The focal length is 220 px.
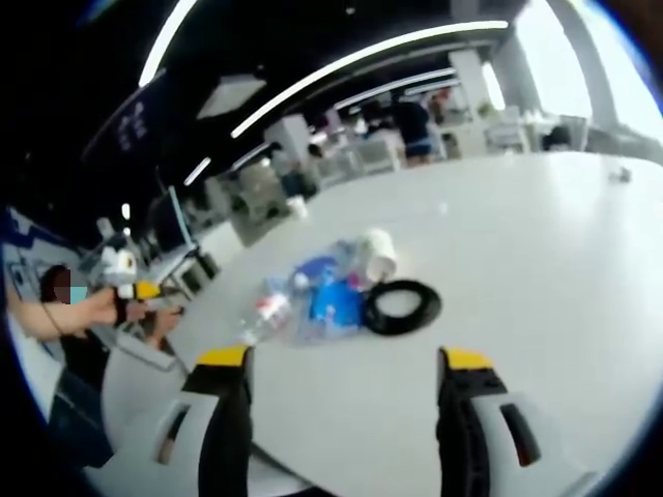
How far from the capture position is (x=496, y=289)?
0.256 m

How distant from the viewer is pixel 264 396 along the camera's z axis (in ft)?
0.811

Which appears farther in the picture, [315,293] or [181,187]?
[181,187]

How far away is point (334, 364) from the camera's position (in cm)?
26.5

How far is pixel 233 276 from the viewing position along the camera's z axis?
2.198 ft

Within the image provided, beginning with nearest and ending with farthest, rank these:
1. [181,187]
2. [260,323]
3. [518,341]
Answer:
[518,341] < [260,323] < [181,187]

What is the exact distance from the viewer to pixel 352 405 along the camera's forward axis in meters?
0.204

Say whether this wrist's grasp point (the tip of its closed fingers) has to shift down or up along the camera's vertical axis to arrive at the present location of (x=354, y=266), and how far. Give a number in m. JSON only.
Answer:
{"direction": "up", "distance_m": 0.027}

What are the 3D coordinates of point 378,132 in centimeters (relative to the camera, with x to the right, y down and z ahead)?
(49.7, -163.8, 263.6)

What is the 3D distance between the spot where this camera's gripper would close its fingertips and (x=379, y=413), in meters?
0.133

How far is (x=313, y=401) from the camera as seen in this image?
22.4 cm

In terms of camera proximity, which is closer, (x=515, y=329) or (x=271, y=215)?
(x=515, y=329)

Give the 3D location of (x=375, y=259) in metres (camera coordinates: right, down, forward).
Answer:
(0.055, 0.011, 0.355)

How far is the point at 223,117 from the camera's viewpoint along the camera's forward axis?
10.185 feet

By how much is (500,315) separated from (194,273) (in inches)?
93.76

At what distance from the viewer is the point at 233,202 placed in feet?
14.745

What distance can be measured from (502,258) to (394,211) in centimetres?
37.2

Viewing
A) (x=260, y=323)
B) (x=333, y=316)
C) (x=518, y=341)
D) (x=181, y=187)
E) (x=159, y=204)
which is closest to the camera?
(x=518, y=341)

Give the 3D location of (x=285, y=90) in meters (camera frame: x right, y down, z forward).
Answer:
(-1.080, -3.098, 3.259)

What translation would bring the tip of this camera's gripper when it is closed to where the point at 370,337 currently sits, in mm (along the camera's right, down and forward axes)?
(28, 61, 158)

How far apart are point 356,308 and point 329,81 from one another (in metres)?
5.263

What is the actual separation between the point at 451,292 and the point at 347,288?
17.2cm

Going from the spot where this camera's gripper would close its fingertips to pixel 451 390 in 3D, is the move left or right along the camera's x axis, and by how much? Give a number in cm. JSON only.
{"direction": "right", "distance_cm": 3.1}

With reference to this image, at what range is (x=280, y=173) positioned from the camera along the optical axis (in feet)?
11.814

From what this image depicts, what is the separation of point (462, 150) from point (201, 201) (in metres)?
5.083

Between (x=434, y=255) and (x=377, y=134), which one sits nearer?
(x=434, y=255)

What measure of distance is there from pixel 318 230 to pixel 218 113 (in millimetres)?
3626
